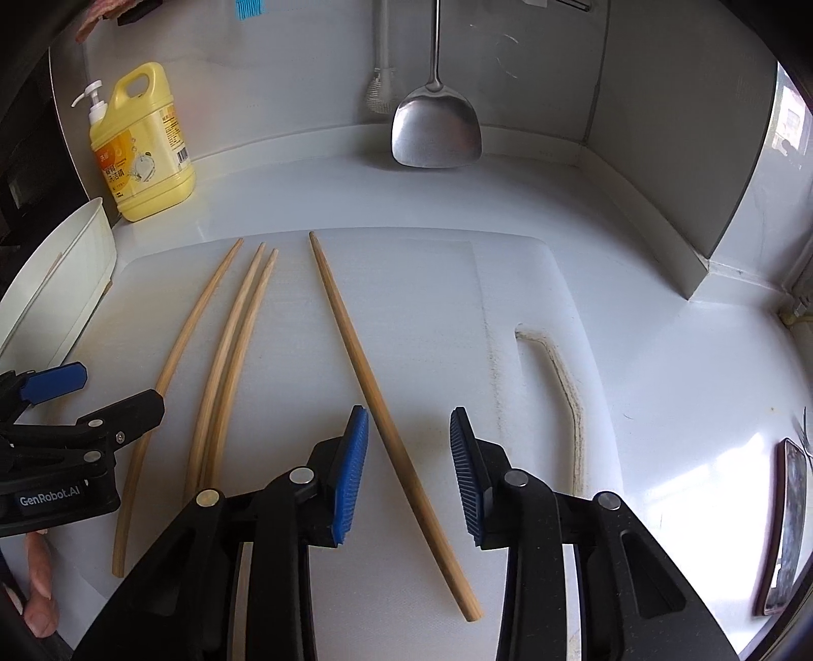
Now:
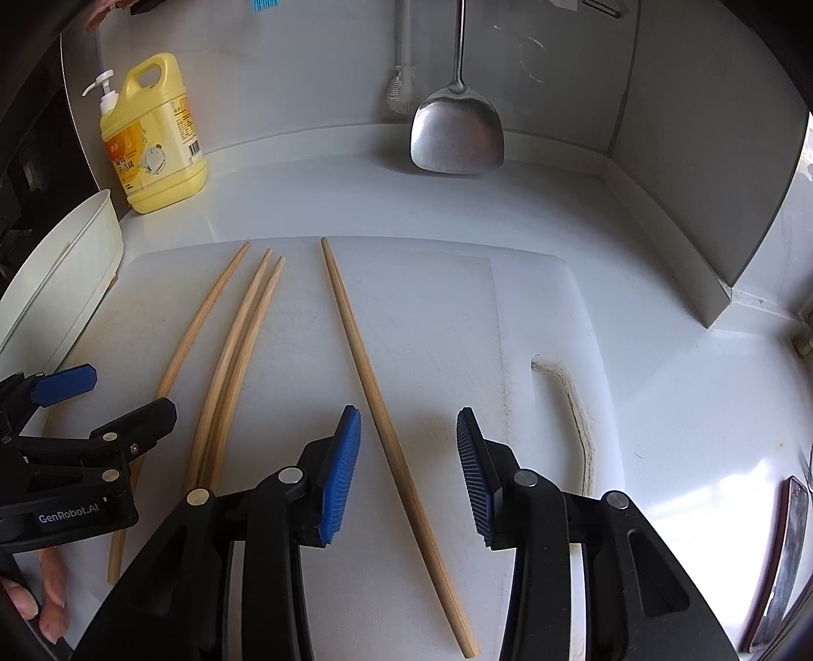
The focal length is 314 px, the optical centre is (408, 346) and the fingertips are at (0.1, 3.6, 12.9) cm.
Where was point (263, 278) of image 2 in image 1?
[258, 270]
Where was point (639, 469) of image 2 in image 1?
[631, 430]
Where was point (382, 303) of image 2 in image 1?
[369, 287]
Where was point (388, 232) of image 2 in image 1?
[373, 224]
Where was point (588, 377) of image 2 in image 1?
[571, 344]
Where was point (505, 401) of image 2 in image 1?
[493, 365]
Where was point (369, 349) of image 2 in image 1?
[357, 329]
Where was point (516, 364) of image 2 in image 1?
[500, 333]
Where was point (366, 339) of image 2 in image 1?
[354, 320]
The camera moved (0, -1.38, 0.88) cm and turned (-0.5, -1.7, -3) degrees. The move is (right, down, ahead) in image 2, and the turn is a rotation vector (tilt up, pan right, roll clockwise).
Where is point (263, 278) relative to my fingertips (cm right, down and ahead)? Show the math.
In image 1: (258, 270)
Lens distortion: too large to triangulate
Estimated depth ≈ 18.2 cm
Right of the camera ≈ -9.3 cm
Down from the camera ≈ -4.4 cm
From the fingertips = (right, down, depth) - fingertips = (-9.3, -4.4, 18.2) - (0.1, 3.6, 12.9) = (-9.4, -8.0, 5.3) cm
Between the fingers? no
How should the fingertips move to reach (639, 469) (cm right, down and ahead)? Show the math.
In image 1: (631, 430)
Lens distortion: too large to triangulate
Estimated depth ≈ 12.2 cm
Right of the camera ≈ 12.1 cm
Down from the camera ≈ 6.4 cm
From the fingertips = (right, down, depth) - fingertips = (12.1, 6.4, 12.2) - (0.1, 3.6, 12.9) = (12.0, 2.8, -0.7) cm
Between the fingers? no
